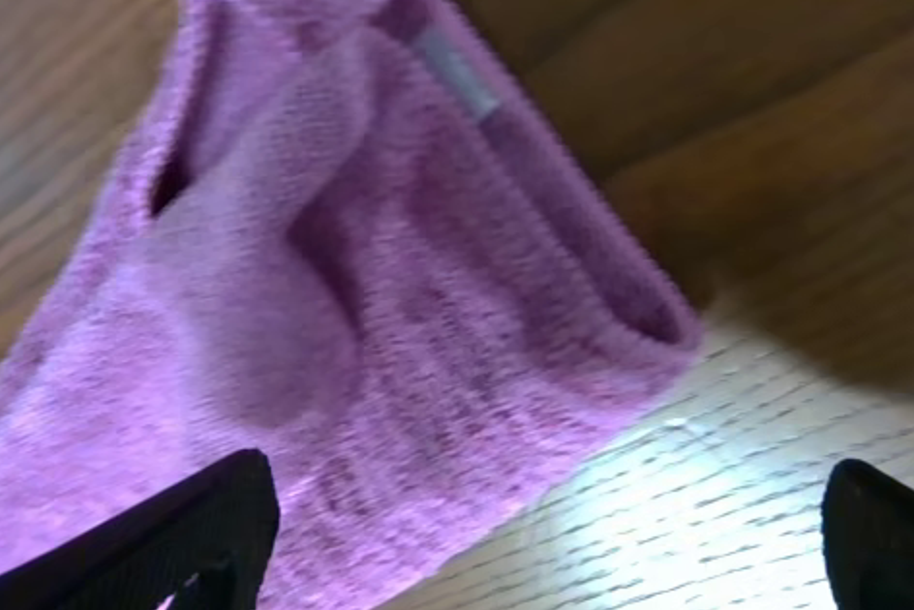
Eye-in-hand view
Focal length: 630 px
Relative to my gripper, is the purple cloth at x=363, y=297 on the left or the right? -> left
In the approach direction, what's the distance between the fingertips and the purple cloth? -> 3.9 centimetres
On the wrist camera, does the arm need to shift up or down to be pointed dead at the purple cloth? -> up
